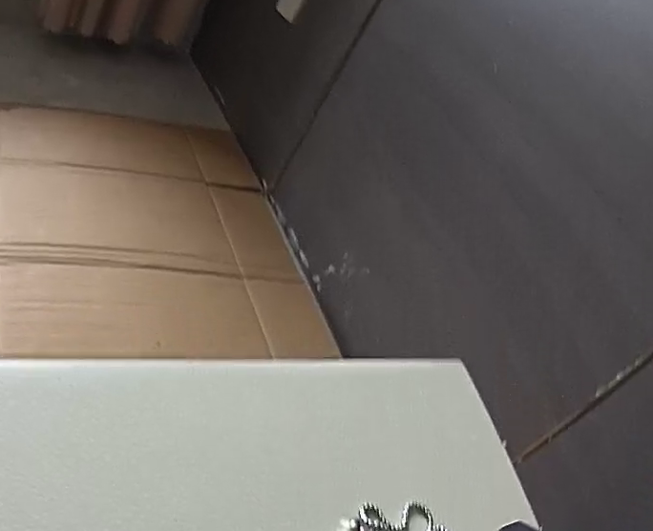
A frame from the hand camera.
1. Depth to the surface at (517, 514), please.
29.3 centimetres
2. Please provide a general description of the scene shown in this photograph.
A pale, smooth surface occupies the lower part of the view, with a silvery, coiled or braided object partly visible at its bottom edge. Beyond it, flattened brown cardboard lies on a grey floor. A large dark panelled surface with visible seams fills the right side.
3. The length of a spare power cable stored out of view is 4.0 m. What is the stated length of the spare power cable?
4.0 m
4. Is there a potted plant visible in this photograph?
No, there is not.
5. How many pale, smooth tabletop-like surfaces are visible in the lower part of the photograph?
There is one such surface.
